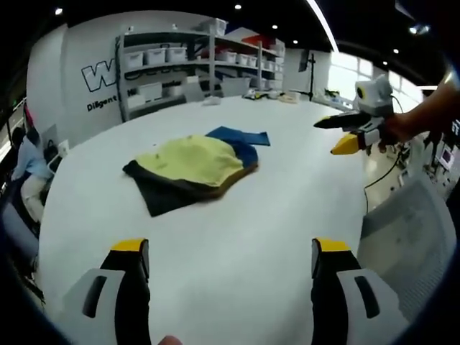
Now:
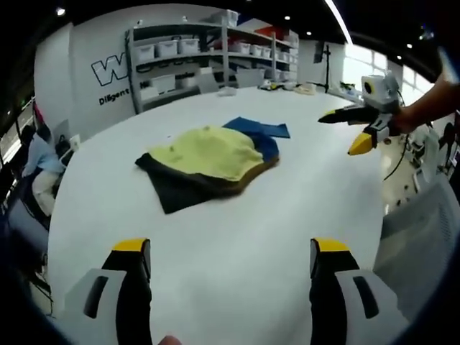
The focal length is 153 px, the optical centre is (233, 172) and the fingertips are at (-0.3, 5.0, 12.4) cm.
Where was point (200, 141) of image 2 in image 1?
[183, 149]
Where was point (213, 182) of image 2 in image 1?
[196, 188]
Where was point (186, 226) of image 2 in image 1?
[171, 228]
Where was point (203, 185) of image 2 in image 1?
[187, 190]
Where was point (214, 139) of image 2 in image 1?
[197, 147]
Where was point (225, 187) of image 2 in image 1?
[207, 192]
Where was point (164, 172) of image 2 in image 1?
[150, 179]
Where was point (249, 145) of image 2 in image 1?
[230, 153]
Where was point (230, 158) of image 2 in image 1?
[211, 165]
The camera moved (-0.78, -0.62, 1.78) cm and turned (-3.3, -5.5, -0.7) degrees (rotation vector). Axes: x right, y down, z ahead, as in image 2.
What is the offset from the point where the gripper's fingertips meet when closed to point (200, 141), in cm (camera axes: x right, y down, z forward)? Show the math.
In image 1: (183, 149)
Lens distortion: small
With the camera's turn undone = (183, 149) rotated by (3.3, 5.5, 0.7) degrees = (199, 140)
Shift in x = 199 - 200 = -1 px, too small to triangulate
Depth ~ 34.5 cm
Right of the camera ~ -7.7 cm
Down from the camera ~ -7.1 cm
Offset = (right, down, depth) - fingertips = (-7.7, -7.1, 34.5) - (-0.3, 5.0, 12.4) = (-7.4, -12.1, 22.1) cm
Between the fingers? no
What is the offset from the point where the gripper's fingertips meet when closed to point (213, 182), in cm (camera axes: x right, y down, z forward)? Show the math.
In image 1: (196, 188)
Lens distortion: small
With the camera's turn undone = (196, 188) rotated by (3.3, 5.5, 0.7) degrees = (211, 179)
Shift in y = 179 - 182 = -3 px, too small to triangulate
Depth ~ 26.3 cm
Right of the camera = (x - centre x) * depth / focal length = (213 - 233) * 26.3 / 153 = -3.4 cm
Down from the camera = (y - centre y) * depth / focal length = (182 - 172) * 26.3 / 153 = 1.7 cm
Offset = (right, down, depth) - fingertips = (-3.4, 1.7, 26.3) - (-0.3, 5.0, 12.4) = (-3.1, -3.3, 13.9) cm
Between the fingers? no
